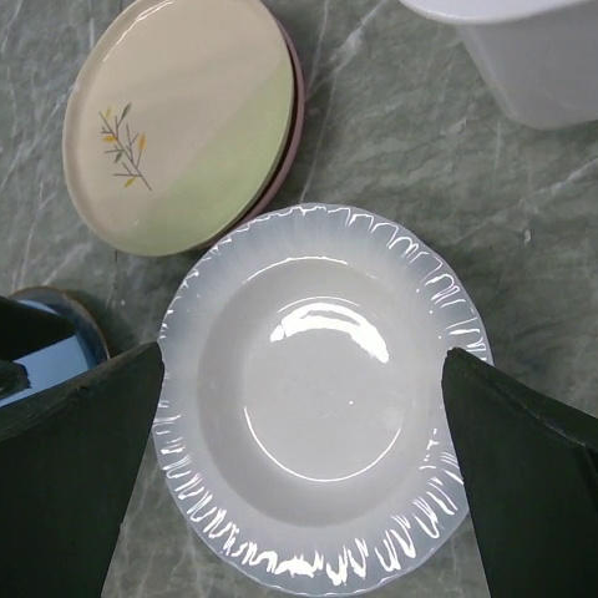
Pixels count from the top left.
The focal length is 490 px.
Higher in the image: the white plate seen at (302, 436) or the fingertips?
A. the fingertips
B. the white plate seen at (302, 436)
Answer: A
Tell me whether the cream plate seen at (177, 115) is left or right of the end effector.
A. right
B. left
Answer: B
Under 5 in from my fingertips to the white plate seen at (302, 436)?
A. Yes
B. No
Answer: B
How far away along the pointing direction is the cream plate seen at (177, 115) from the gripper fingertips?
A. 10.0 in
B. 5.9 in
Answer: A
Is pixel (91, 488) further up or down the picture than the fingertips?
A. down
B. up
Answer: A
